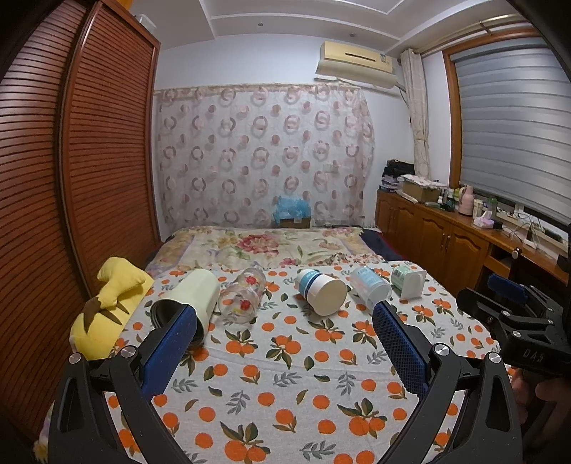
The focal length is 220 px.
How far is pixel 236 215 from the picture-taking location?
7.471 feet

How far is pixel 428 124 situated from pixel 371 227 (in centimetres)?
140.9

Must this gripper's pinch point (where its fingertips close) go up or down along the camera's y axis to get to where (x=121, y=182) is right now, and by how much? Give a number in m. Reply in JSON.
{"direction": "up", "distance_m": 0.348}

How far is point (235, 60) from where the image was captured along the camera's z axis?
5.525ft

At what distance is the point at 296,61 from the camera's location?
1.742 m

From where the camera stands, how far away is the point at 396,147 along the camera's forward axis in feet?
7.078

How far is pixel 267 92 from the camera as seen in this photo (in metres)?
1.853

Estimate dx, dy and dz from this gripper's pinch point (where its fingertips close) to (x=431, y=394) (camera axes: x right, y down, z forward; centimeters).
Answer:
(4.5, 1.1, -8.7)

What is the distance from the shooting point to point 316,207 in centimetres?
233.0

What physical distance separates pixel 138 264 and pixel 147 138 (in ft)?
2.539

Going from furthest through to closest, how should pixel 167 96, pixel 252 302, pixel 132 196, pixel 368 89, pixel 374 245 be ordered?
1. pixel 368 89
2. pixel 167 96
3. pixel 374 245
4. pixel 132 196
5. pixel 252 302

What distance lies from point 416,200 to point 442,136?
31.43 inches

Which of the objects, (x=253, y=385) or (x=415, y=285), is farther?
(x=415, y=285)

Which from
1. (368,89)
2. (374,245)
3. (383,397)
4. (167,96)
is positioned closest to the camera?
(383,397)

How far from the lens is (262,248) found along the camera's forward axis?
1332 mm

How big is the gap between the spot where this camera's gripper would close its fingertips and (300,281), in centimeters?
28.5

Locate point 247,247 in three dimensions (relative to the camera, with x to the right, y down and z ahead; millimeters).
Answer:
(-235, 28, 1341)

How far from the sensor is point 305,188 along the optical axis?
2.271 m

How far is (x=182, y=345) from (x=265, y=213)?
226.1 cm

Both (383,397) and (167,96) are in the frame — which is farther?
(167,96)

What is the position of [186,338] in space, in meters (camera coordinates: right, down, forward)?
(-0.050, 0.048, 0.096)

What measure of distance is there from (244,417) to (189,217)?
2304 mm

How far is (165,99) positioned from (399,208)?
2703mm

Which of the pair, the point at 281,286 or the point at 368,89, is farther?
the point at 368,89

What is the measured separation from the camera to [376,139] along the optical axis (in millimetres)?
2118

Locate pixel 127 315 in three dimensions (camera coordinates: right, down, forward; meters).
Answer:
(-0.448, 0.204, 0.481)

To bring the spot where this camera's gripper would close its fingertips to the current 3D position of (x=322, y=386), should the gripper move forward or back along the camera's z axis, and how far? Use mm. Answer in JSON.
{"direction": "forward", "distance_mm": 109}
